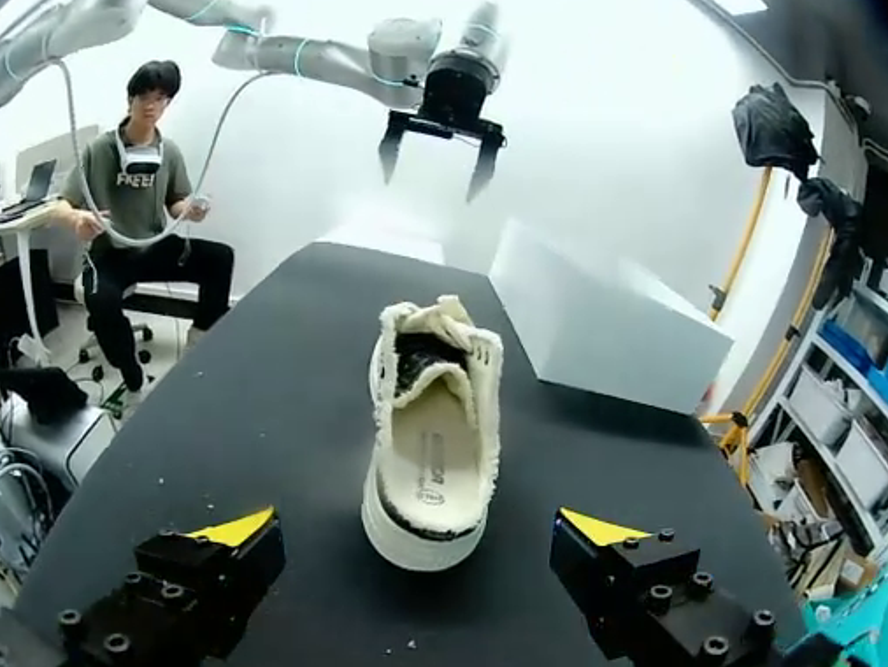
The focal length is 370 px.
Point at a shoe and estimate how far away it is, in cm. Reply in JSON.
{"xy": [437, 365], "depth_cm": 24.0}
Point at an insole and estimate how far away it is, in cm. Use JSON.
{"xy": [429, 478], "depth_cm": 22.7}
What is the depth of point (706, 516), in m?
0.284
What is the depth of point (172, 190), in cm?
98.4
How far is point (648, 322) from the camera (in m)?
0.375
